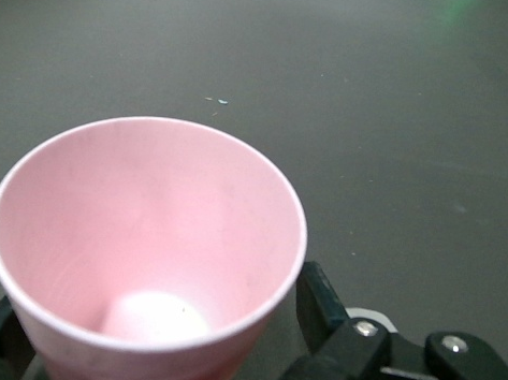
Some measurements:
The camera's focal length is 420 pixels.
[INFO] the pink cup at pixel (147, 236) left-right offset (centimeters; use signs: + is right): -1.0
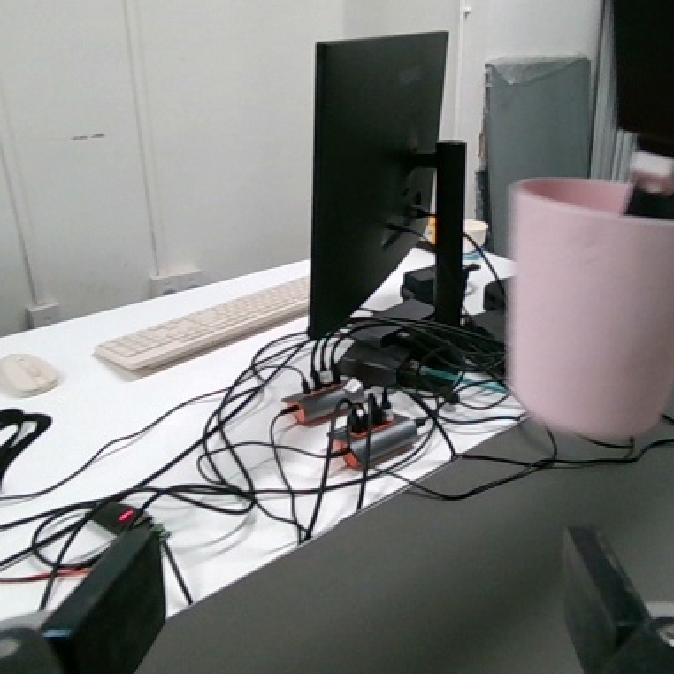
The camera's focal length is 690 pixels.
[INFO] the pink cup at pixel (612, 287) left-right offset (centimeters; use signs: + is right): 10.6
